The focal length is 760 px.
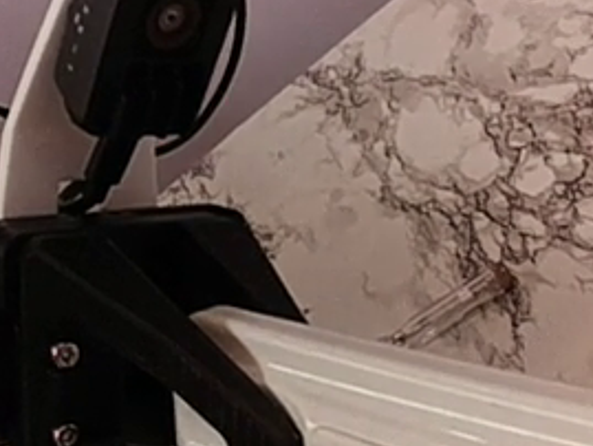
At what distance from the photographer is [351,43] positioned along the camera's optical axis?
630 millimetres

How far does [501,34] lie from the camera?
50.9cm

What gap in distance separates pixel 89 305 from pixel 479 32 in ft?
1.43

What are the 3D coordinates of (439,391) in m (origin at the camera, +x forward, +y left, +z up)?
(0.123, -0.024, -0.028)

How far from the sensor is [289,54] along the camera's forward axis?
0.70 metres

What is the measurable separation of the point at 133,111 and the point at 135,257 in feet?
0.12

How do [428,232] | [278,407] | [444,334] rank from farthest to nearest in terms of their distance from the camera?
[428,232] > [444,334] > [278,407]

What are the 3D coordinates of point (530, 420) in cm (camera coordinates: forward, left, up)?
(11.0, -3.6, -3.0)

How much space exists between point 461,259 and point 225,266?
0.22 meters

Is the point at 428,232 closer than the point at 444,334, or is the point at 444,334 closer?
the point at 444,334

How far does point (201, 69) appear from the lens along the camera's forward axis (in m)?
0.19

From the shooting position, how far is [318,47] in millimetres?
712

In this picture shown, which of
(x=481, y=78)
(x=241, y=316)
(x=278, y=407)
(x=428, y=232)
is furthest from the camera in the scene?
(x=481, y=78)

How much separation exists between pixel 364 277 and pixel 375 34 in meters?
0.27

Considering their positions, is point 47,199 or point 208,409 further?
point 47,199

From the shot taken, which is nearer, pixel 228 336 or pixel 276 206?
pixel 228 336

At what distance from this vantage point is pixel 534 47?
477mm

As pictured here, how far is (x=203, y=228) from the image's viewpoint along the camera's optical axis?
0.20 metres

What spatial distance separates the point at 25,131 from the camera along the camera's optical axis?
19.0 centimetres

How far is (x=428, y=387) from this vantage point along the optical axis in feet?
0.41

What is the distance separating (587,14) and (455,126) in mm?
123

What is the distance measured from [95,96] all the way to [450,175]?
0.970 feet

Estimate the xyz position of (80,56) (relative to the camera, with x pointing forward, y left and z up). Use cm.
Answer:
(17.5, 5.2, 4.0)
